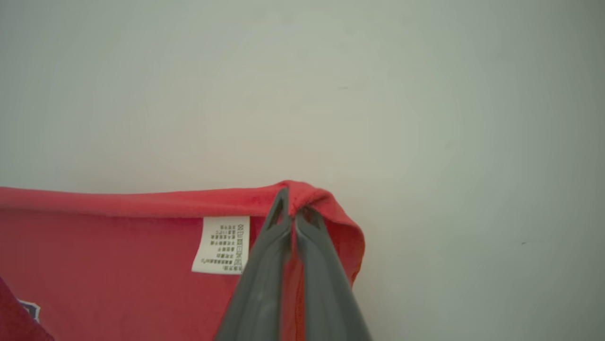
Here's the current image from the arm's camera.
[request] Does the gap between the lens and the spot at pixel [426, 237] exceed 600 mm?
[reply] Nope
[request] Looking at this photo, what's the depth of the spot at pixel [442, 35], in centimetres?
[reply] The spot at pixel [442, 35] sits about 21.1 cm away.
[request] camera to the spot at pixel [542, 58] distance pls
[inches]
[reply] Its depth is about 7.8 in.
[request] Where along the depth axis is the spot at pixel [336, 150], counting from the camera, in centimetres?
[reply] It's 25.0 cm away.
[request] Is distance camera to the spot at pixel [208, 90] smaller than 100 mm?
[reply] Nope
